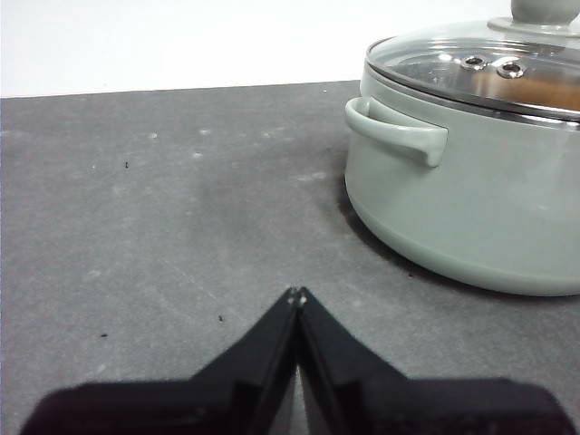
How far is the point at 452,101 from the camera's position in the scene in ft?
0.771

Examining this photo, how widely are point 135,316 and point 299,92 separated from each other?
0.515m

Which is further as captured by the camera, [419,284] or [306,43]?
[306,43]

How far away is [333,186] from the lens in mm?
424

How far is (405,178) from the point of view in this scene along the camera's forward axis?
269mm

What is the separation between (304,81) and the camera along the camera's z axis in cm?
75.0

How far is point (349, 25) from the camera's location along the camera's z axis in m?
0.719

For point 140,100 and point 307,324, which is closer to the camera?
point 307,324

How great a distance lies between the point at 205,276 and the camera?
30.3 cm

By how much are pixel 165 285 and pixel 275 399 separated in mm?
222

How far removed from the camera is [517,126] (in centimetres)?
22.0

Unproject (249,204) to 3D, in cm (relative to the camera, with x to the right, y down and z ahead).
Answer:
(-4.5, -1.3, 39.0)

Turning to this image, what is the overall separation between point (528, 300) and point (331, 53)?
0.576 metres

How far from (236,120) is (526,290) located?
1.403 feet

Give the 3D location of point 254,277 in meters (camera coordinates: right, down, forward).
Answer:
(-0.031, 0.044, 0.304)

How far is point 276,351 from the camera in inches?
3.57

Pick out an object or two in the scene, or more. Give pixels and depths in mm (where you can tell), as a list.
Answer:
- glass lid [471,68]
- pot [471,199]: 247 mm

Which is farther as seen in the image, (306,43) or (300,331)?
(306,43)
